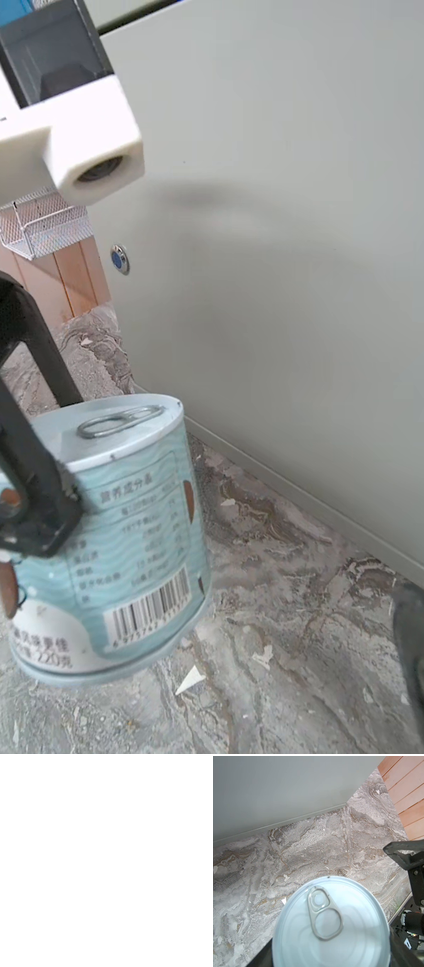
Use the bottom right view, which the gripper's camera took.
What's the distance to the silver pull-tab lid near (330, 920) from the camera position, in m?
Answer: 0.079 m
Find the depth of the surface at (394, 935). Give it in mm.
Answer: 76 mm
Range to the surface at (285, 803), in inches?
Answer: 8.5 in
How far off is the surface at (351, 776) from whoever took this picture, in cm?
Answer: 22.9 cm
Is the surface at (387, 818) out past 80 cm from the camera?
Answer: no
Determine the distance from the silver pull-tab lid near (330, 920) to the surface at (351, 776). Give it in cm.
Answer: 25.2 cm
